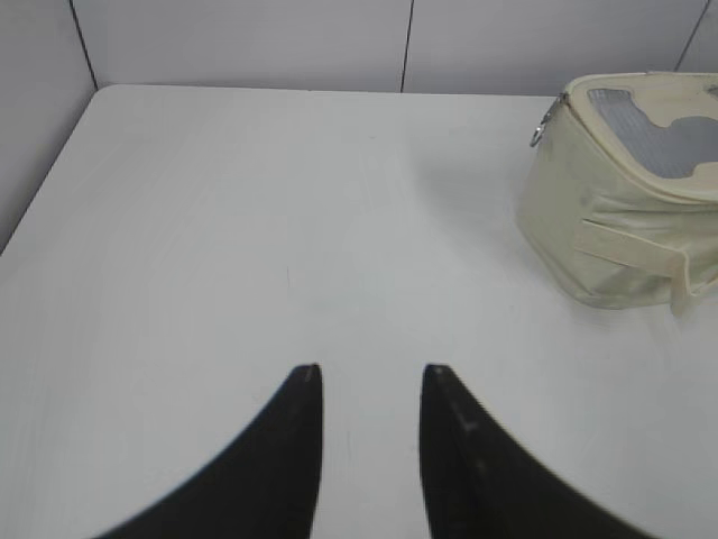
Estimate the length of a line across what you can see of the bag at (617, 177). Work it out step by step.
Actual size ≈ 19.9 cm
Endpoints: (617, 75), (617, 308)
Size in the image = 308 − 75 = 233 px
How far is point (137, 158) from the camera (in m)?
0.59
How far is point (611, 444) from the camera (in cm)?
37.7
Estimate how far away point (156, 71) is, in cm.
68.9
